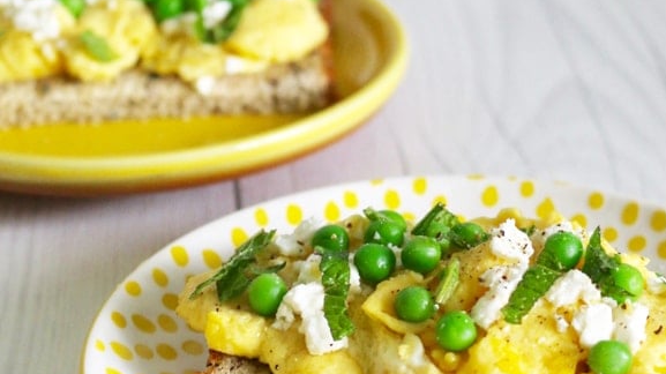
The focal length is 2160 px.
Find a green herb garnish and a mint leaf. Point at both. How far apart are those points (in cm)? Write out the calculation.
Green herb garnish: at (336, 294), depth ~ 48.8 cm
Mint leaf: at (237, 269), depth ~ 50.3 cm
Difference across the image ~ 2.4 cm
Depth difference = 50.3 - 48.8 = 1.5 cm
Total distance = sqrt(difference across the image**2 + depth difference**2) = sqrt(2.4**2 + 1.5**2) = 2.8 cm
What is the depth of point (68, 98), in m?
0.657
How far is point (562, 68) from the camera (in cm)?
73.9
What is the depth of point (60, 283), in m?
0.587
